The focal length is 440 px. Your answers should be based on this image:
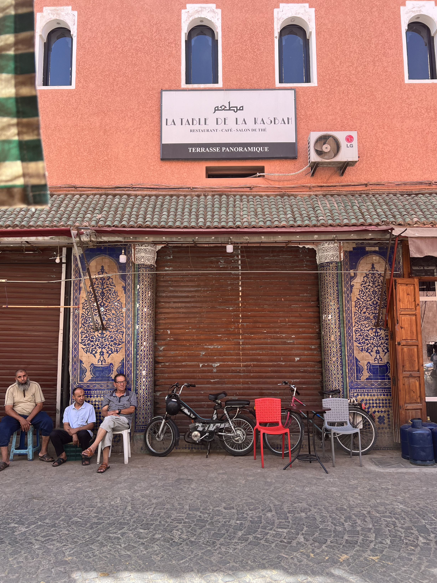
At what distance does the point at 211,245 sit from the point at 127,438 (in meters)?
3.83

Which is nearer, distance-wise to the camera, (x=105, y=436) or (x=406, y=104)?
(x=105, y=436)

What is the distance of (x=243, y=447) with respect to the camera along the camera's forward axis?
25.1 feet

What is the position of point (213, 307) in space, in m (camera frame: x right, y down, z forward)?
(-0.10, 0.32, 8.61)

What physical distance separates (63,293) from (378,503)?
6.49 meters

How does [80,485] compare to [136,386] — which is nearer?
[80,485]

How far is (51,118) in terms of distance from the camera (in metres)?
9.16

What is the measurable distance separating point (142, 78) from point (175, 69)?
0.71 metres

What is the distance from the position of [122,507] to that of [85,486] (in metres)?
1.08

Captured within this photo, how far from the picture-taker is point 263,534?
4.42 metres

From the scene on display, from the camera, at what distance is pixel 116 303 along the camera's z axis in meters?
8.31

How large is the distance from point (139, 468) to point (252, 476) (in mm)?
1820

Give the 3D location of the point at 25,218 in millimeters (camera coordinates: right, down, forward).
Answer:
(-3474, -1318, 7853)

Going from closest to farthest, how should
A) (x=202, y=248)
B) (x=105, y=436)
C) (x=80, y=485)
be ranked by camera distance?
(x=80, y=485) → (x=105, y=436) → (x=202, y=248)

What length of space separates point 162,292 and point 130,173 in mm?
2578

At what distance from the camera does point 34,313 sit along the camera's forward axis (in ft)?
28.3

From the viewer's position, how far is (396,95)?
9.14 meters

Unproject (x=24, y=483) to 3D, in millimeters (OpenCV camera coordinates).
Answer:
(-2738, 2713, 6181)

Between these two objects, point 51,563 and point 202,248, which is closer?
point 51,563

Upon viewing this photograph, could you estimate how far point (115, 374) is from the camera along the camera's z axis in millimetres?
8124

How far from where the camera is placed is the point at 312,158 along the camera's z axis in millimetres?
8637

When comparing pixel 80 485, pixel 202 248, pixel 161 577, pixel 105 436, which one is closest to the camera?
pixel 161 577

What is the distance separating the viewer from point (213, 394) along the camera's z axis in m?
7.99
